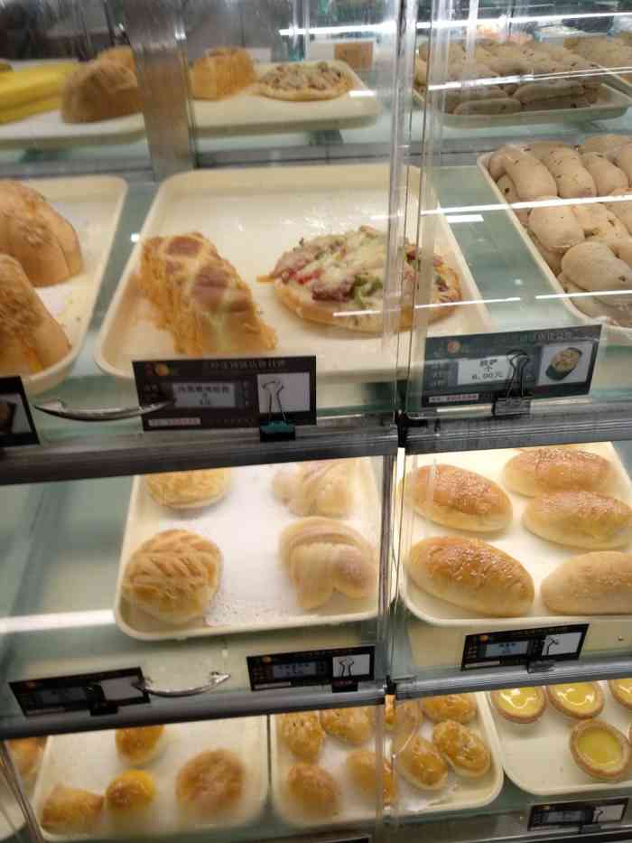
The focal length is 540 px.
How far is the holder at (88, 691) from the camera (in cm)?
51.3
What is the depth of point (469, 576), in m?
0.571
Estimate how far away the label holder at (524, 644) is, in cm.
52.2
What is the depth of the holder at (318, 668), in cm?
51.4
